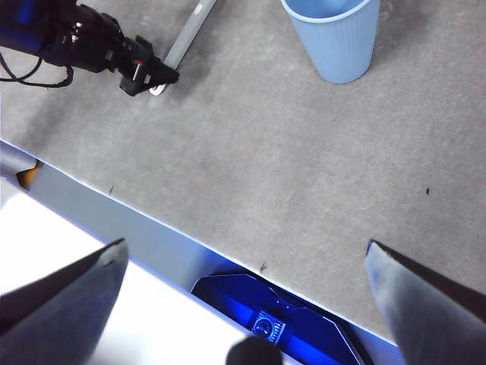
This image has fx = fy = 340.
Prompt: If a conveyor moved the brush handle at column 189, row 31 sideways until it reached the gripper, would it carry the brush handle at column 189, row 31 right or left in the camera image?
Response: right

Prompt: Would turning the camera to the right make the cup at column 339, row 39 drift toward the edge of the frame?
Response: no

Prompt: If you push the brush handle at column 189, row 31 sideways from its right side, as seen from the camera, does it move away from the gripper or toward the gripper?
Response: away from the gripper

